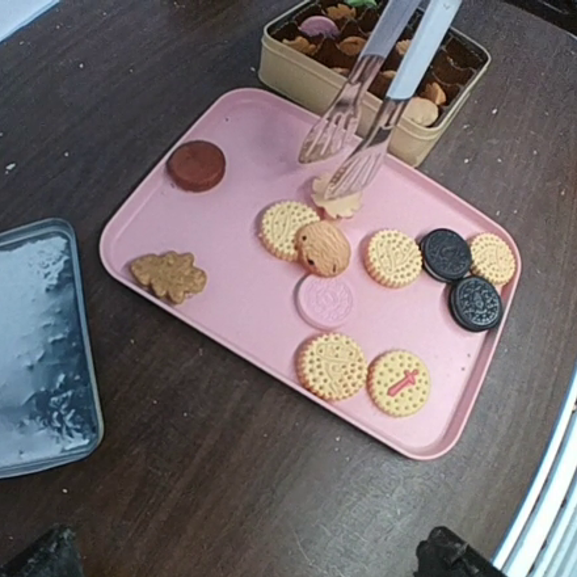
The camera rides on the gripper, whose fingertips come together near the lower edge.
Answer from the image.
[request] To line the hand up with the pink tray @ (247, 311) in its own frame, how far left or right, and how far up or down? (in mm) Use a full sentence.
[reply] The sideways and vertical offset from the gripper's axis to the pink tray @ (247, 311) is 1 mm to the left and 33 mm down.
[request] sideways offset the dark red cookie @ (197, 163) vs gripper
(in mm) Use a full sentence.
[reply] The left/right gap between the gripper fingers and the dark red cookie @ (197, 163) measures 41 mm to the left.
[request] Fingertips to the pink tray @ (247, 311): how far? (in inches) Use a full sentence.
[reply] The pink tray @ (247, 311) is located 9.2 in from the end effector's fingertips.
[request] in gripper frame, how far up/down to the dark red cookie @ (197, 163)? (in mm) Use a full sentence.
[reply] The up/down offset of the dark red cookie @ (197, 163) from the tool axis, in the end effector's frame, is 69 mm up.
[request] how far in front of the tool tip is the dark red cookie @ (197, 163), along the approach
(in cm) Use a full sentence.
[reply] Counting only the direction the gripper points, the dark red cookie @ (197, 163) is ahead of the jaw tips by 29.4 cm.
